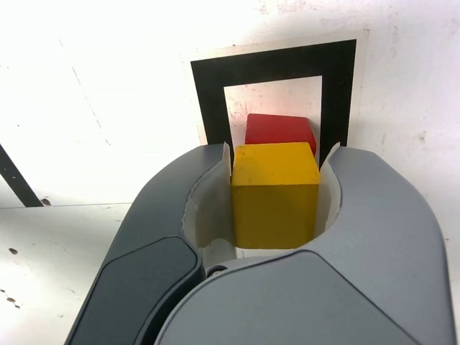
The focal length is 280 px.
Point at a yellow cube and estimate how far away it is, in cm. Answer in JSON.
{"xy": [275, 179], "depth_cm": 11.7}
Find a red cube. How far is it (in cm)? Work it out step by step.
Location: (264, 129)
Edge pixels: (246, 126), (313, 137)
Apparent size = sqrt((313 - 246)^2 + (137 - 126)^2) = 68 px
Physical size: about 4.1 cm
Distance from the camera = focal length * physical size / apparent size = 280 * 4.1 / 68 = 16.9 cm
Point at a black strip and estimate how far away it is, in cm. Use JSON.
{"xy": [10, 172], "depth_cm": 24.1}
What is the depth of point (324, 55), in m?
0.164
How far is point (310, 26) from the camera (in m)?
0.156
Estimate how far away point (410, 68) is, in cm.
16.3
